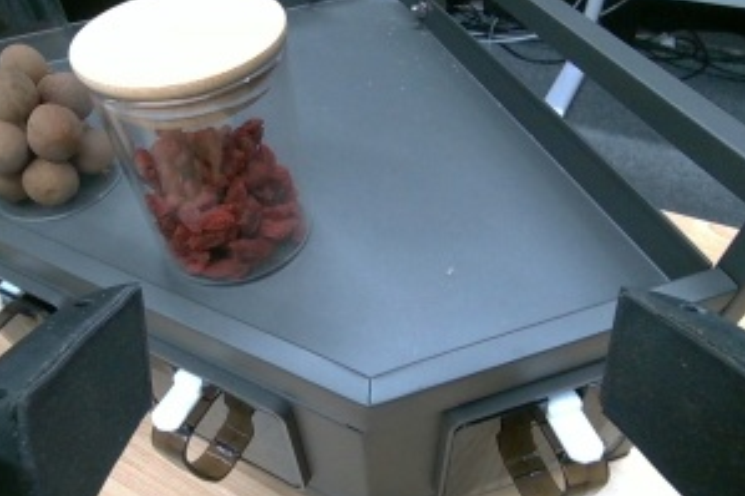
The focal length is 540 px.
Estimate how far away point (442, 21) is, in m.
0.319
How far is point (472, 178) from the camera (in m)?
0.242
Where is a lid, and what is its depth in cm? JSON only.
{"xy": [183, 41], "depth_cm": 16.2}
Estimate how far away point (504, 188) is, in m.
0.236
